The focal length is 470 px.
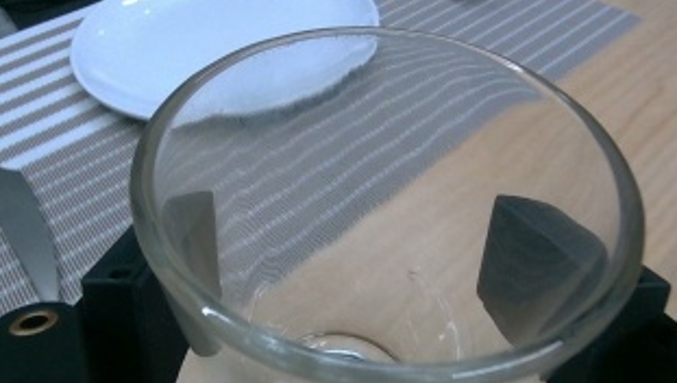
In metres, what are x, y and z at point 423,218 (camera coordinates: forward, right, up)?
(0.139, 0.024, -0.008)

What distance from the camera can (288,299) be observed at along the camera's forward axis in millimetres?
163

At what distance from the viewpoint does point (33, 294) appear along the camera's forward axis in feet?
0.653

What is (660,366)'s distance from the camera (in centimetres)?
7.1

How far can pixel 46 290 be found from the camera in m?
0.198

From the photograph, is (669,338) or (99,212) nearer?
(669,338)

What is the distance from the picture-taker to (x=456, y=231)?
12.8cm

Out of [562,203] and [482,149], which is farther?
[482,149]

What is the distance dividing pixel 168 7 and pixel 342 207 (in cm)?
27.2

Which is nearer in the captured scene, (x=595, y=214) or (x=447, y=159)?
(x=595, y=214)

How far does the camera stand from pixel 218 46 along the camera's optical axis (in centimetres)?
31.4

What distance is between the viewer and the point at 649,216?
0.760 ft

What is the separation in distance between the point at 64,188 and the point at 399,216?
19.1cm

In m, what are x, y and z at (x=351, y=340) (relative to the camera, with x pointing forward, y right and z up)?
(0.171, 0.005, -0.054)

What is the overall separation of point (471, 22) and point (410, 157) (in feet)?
0.844

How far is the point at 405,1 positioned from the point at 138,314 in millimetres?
352

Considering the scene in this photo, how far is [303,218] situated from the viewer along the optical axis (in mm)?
143

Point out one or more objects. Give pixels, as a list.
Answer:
- glass [388,253]
